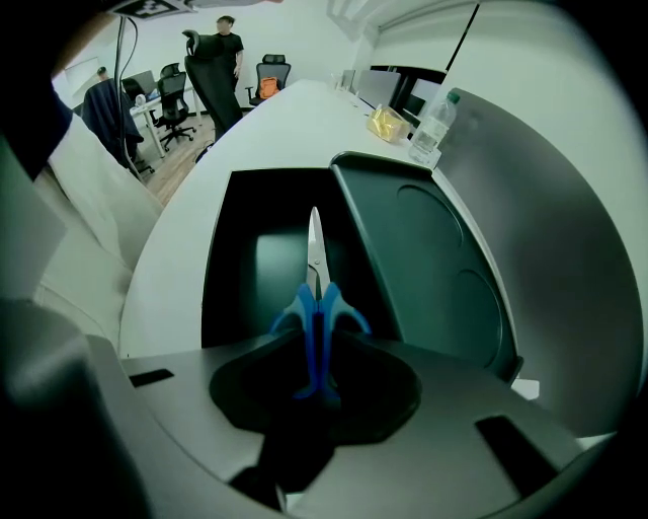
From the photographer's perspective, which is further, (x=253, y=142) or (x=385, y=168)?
(x=253, y=142)

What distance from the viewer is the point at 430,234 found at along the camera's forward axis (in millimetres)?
116

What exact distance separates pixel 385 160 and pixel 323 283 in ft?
0.472

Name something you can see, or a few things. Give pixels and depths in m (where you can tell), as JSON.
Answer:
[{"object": "lid", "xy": [426, 265], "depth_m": 0.100}, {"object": "scissors", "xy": [316, 303]}]

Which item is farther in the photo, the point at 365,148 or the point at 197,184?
the point at 365,148

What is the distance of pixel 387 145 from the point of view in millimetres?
381

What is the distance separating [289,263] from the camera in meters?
0.153

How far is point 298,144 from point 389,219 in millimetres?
287

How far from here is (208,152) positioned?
22.7 cm

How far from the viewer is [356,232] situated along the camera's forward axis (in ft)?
0.344

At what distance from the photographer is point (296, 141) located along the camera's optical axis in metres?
0.286

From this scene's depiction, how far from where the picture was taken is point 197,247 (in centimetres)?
14.3

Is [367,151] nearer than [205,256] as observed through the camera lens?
No

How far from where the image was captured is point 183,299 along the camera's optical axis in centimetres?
11.7

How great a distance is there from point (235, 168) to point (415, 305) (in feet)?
0.976

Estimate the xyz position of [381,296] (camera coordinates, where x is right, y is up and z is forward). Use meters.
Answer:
(0.034, -0.023, 0.085)

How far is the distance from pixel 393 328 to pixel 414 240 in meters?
0.070

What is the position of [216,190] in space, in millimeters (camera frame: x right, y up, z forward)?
(-155, 97, 185)
